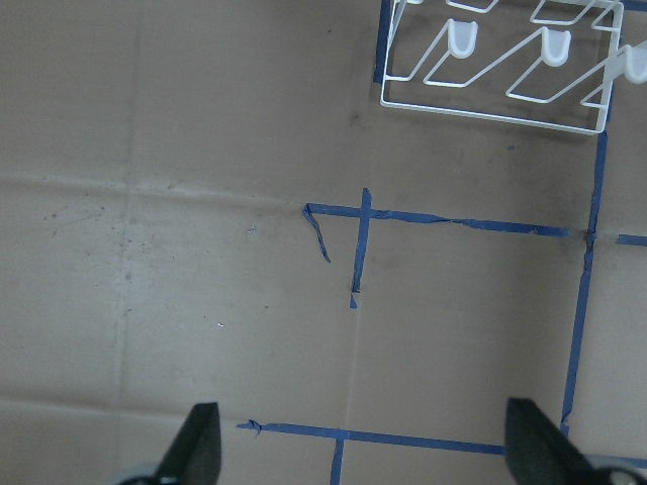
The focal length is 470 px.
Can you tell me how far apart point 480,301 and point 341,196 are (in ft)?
0.605

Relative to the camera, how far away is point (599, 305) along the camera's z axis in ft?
1.624

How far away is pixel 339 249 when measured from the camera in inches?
19.53

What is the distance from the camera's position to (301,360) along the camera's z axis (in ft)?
1.652

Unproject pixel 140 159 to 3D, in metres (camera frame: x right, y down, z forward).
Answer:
(-0.195, -0.088, 0.494)

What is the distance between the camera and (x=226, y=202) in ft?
1.625

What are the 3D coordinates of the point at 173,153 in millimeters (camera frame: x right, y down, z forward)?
(-160, -94, 493)

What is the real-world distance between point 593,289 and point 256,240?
35.9 cm

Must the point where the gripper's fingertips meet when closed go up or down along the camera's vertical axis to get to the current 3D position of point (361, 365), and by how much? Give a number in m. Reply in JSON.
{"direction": "down", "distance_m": 0.074}

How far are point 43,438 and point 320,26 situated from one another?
1.752ft

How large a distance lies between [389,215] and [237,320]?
0.197m

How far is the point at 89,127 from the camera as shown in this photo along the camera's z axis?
1.618ft

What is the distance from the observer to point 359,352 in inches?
19.77

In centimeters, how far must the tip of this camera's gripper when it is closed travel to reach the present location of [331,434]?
37.9

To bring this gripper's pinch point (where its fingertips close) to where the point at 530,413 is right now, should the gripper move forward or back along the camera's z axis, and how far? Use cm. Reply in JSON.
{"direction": "back", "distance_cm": 2.8}

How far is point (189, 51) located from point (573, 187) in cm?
42.3

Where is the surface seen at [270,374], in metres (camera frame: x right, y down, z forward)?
(-0.059, 0.142, 0.505)

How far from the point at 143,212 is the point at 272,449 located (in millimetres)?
290

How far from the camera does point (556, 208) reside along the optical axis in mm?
490

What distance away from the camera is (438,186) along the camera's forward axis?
0.491 metres

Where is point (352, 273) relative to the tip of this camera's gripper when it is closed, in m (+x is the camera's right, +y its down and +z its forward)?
(0.016, -0.025, 0.337)

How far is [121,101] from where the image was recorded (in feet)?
1.610
